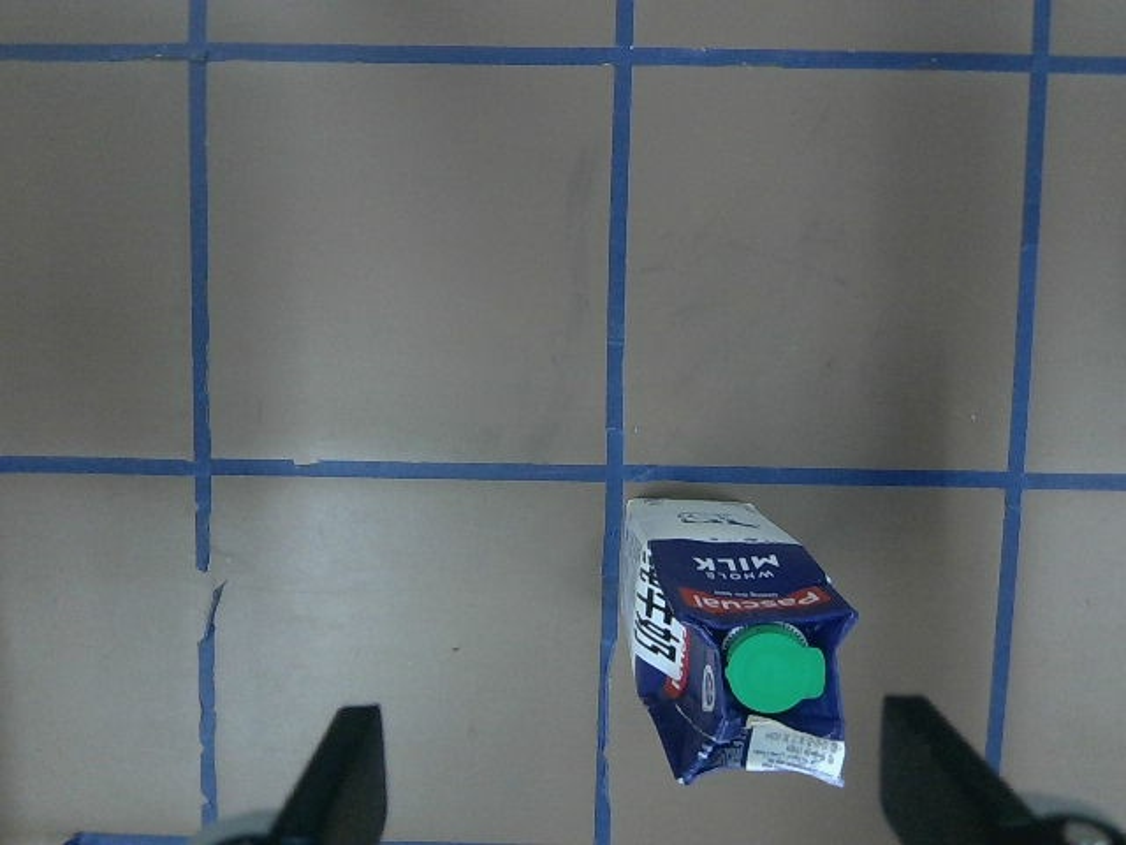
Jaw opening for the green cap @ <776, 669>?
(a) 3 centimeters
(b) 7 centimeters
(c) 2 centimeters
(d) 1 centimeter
a
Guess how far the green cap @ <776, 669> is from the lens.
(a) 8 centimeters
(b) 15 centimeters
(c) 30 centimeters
c
